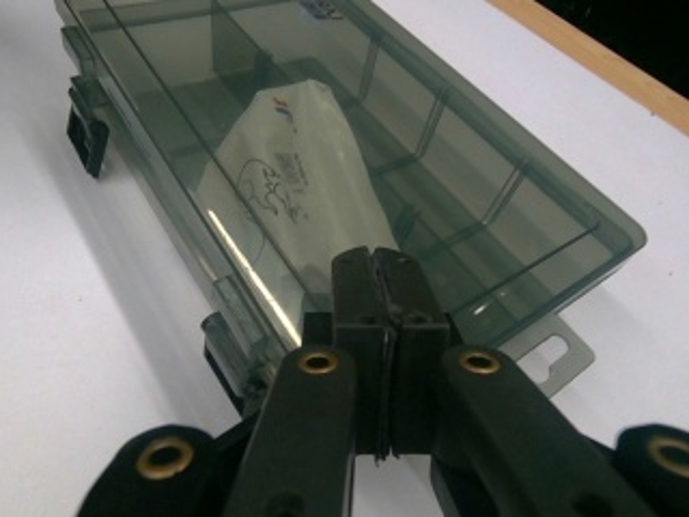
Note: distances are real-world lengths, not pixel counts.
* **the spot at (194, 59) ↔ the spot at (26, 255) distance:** 0.124 m
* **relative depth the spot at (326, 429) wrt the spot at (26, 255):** -0.105 m
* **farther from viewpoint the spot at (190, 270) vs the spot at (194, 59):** The spot at (194, 59)
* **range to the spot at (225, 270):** 0.130 m
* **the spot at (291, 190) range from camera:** 0.149 m
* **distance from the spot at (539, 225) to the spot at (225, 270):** 0.128 m
